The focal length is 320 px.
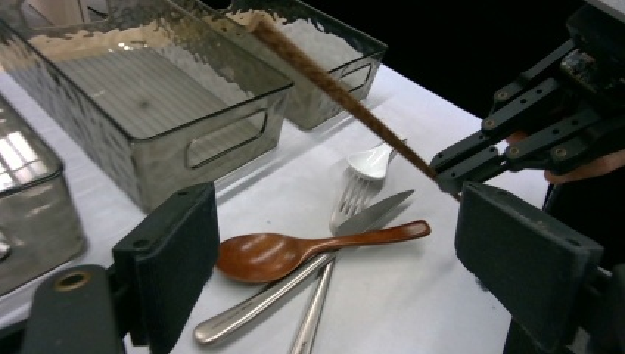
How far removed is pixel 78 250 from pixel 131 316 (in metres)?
0.185

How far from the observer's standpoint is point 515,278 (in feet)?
0.247

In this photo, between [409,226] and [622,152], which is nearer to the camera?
[622,152]

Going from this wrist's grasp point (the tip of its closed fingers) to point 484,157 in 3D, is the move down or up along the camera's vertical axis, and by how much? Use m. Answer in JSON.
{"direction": "up", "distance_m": 0.020}

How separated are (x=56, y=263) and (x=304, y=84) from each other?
25.7 centimetres

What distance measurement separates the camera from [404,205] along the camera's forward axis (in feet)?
1.070

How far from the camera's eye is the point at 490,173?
0.201 m

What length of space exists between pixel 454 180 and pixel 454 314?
0.392ft

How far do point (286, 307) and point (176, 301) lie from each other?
0.541 feet

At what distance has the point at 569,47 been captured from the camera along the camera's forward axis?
0.635 feet

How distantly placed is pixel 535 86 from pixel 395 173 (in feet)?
0.575

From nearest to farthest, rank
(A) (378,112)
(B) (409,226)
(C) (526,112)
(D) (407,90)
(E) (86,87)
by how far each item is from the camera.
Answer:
(C) (526,112)
(B) (409,226)
(E) (86,87)
(A) (378,112)
(D) (407,90)

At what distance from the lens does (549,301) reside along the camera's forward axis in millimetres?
67

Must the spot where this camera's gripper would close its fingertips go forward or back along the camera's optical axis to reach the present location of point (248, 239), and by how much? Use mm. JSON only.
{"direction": "forward", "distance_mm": 121}

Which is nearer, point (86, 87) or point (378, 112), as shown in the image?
point (86, 87)

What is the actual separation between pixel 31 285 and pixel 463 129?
50.5 centimetres

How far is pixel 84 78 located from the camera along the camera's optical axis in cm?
33.8

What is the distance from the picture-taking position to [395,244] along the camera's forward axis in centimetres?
28.8

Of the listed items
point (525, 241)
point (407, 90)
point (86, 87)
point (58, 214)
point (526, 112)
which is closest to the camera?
point (525, 241)

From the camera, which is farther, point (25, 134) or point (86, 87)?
point (86, 87)

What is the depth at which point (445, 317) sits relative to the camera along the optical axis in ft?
0.813

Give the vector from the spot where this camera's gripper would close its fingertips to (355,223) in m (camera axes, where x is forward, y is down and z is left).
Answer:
(0.167, 0.033, -0.029)

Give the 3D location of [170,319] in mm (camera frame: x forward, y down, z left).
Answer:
(69, 31, 31)

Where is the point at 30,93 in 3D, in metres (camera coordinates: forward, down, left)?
(0.298, -0.078, 0.265)

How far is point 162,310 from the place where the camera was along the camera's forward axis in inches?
2.62

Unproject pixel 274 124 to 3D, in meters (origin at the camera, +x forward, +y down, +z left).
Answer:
(0.306, -0.050, 0.036)

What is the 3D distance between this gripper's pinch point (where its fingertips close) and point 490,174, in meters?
0.136
